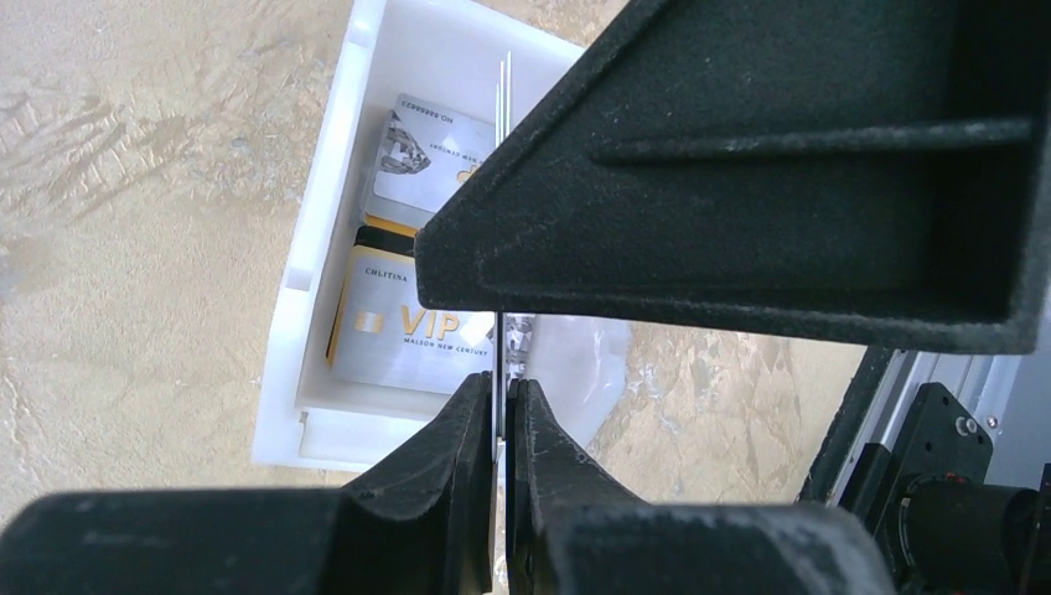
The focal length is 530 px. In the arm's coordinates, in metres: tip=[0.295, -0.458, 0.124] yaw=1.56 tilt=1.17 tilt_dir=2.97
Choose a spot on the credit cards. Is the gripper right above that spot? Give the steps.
Credit cards: at (397, 329)
Where the gripper would land: (505, 389)
Offset right in the picture ~ -0.020 m
Offset up in the picture ~ 0.037 m
Picture right, in the arm's axes = (cos(yaw), sin(yaw)) = (cos(1.56), sin(1.56)) = (0.011, 1.000)
Picture up, in the arm's axes = (-sin(yaw), cos(yaw)) = (-1.000, 0.011)
Move = offset right * picture right + offset up * picture up = -0.020 * (0.011, 1.000) + 0.037 * (-1.000, 0.011) = (-0.037, -0.020) m
New position = tip + move = (0.295, -0.458) + (-0.037, -0.020) = (0.258, -0.478) m
Length of the move = sqrt((-0.037)**2 + (-0.020)**2) = 0.042 m
Lined up (within 0.02 m)? 0.042 >= 0.02, so no
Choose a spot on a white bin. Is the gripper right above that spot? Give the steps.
White bin: at (310, 260)
Where the gripper would land: (505, 389)
Offset right in the picture ~ -0.055 m
Offset up in the picture ~ 0.038 m
Picture right, in the arm's axes = (cos(yaw), sin(yaw)) = (cos(1.56), sin(1.56)) = (0.011, 1.000)
Picture up, in the arm's axes = (-sin(yaw), cos(yaw)) = (-1.000, 0.011)
Move = offset right * picture right + offset up * picture up = -0.055 * (0.011, 1.000) + 0.038 * (-1.000, 0.011) = (-0.039, -0.055) m
New position = tip + move = (0.295, -0.458) + (-0.039, -0.055) = (0.256, -0.513) m
Length of the move = sqrt((-0.039)**2 + (-0.055)**2) = 0.067 m
Lined up (within 0.02 m)? 0.067 >= 0.02, so no
